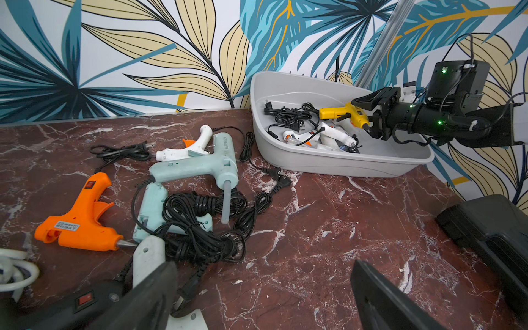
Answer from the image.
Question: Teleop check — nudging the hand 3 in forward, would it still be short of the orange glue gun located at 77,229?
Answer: Yep

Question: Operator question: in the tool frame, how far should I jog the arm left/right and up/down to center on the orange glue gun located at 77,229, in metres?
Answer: 0.258 to the left, 0.104 down

